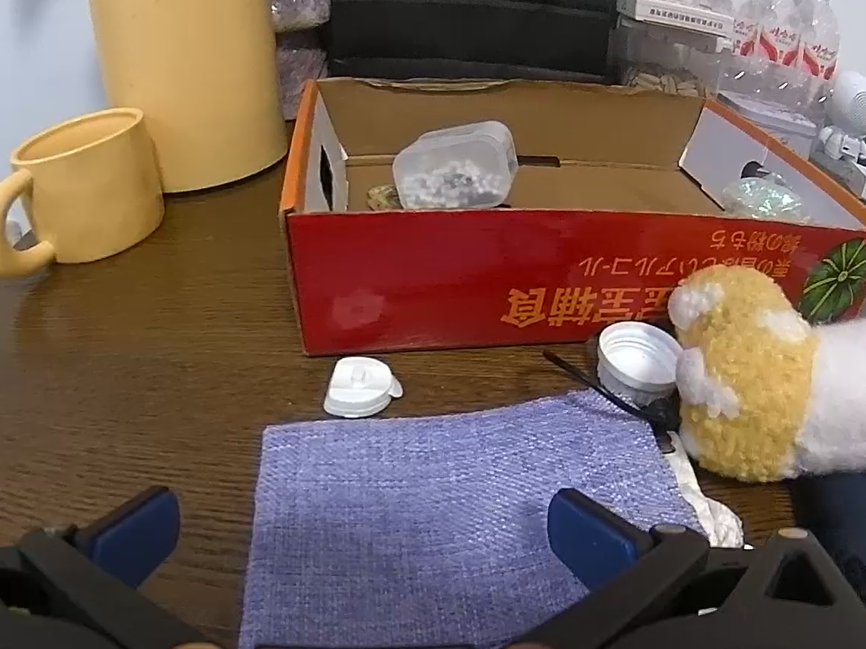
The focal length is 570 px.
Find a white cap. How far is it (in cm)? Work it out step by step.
Position in the image: (361, 387)
Endpoints: (327, 387), (401, 387)
Size in pixels = 401 - 327 = 74 px
True size ≈ 3.0 cm
Distance from the camera = focal length · true size / size in pixels = 570 · 3.0 / 74 = 23.1 cm
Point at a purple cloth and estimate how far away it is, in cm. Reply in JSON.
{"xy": [439, 509], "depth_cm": 18.5}
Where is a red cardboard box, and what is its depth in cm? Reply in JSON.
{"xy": [555, 289], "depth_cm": 22.8}
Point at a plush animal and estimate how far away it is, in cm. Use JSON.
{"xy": [805, 387], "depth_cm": 14.5}
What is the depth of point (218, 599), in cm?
16.6
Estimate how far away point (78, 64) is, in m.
0.603
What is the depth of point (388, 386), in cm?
22.4
